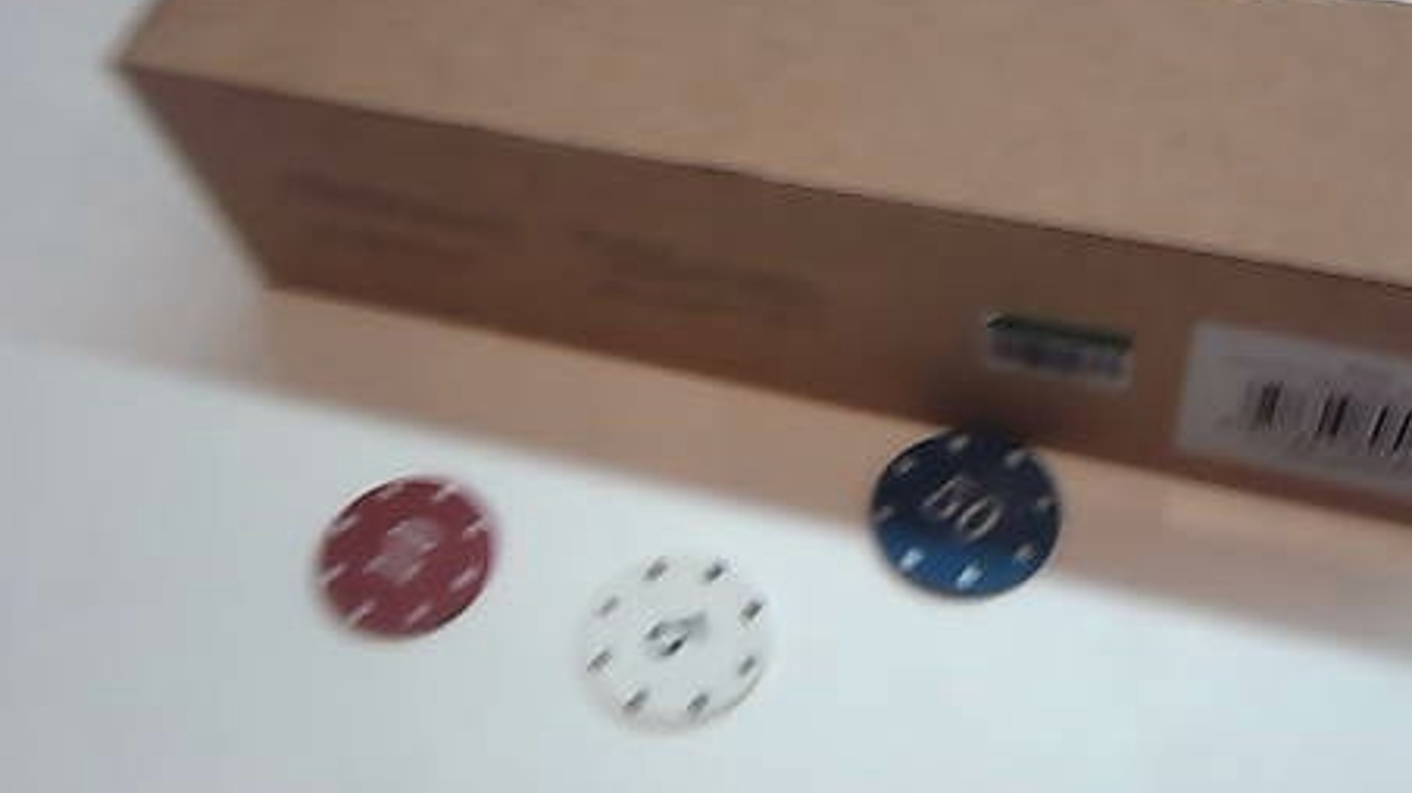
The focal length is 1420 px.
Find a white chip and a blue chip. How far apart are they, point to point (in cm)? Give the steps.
White chip: pixel (679, 635), depth: about 28.3 cm
Blue chip: pixel (963, 507), depth: about 28.9 cm
Difference in the image plane: about 6.3 cm
Depth difference = 28.9 - 28.3 = 0.6 cm
Total distance = sqrt(difference in the image plane^2 + depth difference^2) = sqrt(6.3^2 + 0.6^2) = 6.3 cm
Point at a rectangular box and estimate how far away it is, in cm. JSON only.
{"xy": [1372, 257], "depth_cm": 22.4}
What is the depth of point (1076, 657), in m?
0.273
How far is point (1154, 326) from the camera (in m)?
0.249
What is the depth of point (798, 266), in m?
0.268
